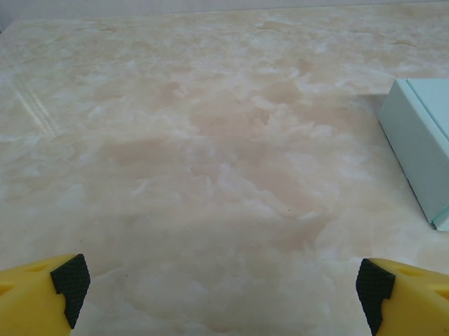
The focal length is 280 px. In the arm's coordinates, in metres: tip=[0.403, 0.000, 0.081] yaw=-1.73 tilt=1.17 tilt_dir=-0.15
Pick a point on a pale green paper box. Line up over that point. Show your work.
Pale green paper box: at (414, 118)
Where the gripper would land: (221, 319)
Offset right in the picture: about 0.130 m
Offset up in the picture: about 0.115 m
Picture right, in the arm's axes = (cos(yaw), sin(yaw)) = (cos(-1.73), sin(-1.73)) = (-0.159, -0.987)
Picture up, in the arm's axes = (-sin(yaw), cos(yaw)) = (0.987, -0.159)
Move = offset right * picture right + offset up * picture up = 0.130 * (-0.159, -0.987) + 0.115 * (0.987, -0.159) = (0.093, -0.147) m
Goal = tip + move = (0.403, 0.000) + (0.093, -0.147) = (0.496, -0.147) m
Distance to move = sqrt(0.093^2 + (-0.147)^2) = 0.174 m
Lined up already (within 0.02 m)? 0.174 >= 0.02, so no
